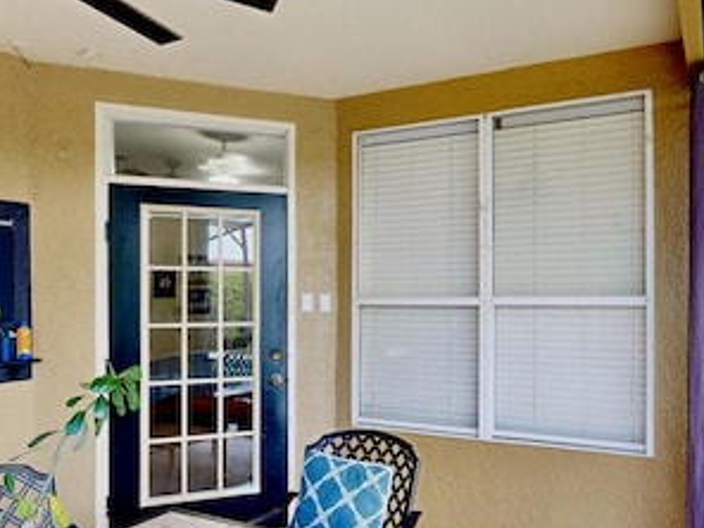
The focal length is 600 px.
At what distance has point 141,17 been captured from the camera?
2.08 m

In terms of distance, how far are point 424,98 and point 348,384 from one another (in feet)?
5.64

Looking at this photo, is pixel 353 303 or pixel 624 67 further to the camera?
pixel 353 303

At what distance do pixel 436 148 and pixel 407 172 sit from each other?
22cm

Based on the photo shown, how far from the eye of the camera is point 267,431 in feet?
12.1

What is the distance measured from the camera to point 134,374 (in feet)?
5.39

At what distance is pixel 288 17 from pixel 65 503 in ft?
8.83

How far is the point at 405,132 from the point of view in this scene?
352cm

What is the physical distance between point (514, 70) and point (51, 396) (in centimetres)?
295

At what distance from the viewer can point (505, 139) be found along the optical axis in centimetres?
311

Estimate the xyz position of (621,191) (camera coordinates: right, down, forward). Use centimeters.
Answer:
(132, -36, 271)

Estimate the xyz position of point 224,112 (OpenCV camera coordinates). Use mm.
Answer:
(-658, -851, 3737)

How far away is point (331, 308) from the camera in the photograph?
3743mm

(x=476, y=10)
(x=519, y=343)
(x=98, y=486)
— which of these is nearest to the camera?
(x=476, y=10)

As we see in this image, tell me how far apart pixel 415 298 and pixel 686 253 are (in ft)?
4.93

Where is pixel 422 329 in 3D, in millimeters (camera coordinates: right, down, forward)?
(426, 375, 3406)

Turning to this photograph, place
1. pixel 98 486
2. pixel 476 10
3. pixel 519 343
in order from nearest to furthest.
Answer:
pixel 476 10
pixel 519 343
pixel 98 486

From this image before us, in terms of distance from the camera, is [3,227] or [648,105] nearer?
[648,105]

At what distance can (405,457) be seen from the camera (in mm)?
2348

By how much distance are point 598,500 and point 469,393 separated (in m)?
0.87

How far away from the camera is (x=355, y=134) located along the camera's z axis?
3.71 meters

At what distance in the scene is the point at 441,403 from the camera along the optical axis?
130 inches
